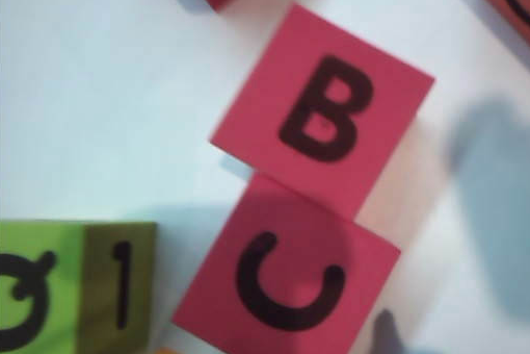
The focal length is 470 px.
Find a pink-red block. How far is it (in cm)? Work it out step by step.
Location: (283, 292)
Opposite edges: (213, 246), (360, 327)
Size in the image = √((360 − 213)² + (327 − 246)²) = 168 px
True size ≈ 4.9 cm
Depth = focal length × true size / size in the image = 470 × 4.9 / 168 = 13.7 cm
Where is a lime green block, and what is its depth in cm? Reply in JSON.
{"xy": [71, 279], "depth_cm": 14.3}
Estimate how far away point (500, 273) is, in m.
0.186
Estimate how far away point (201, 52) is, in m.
0.197
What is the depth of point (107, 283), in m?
0.159
